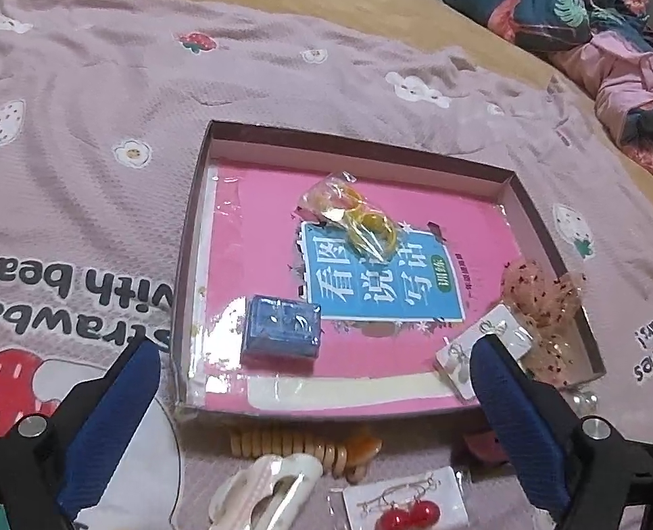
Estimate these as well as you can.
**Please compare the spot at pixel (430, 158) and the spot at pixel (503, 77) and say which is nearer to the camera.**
The spot at pixel (430, 158)

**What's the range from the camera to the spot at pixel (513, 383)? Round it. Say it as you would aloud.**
Nine centimetres

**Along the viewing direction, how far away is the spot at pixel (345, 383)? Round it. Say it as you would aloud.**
Twenty-five centimetres

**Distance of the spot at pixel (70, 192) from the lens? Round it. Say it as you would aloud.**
Twenty-six centimetres

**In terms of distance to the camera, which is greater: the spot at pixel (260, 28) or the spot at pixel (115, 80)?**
The spot at pixel (260, 28)

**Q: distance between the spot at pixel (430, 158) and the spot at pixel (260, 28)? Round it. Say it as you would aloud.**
Thirty-one centimetres

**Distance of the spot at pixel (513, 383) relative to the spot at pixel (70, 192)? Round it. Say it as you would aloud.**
Thirty centimetres

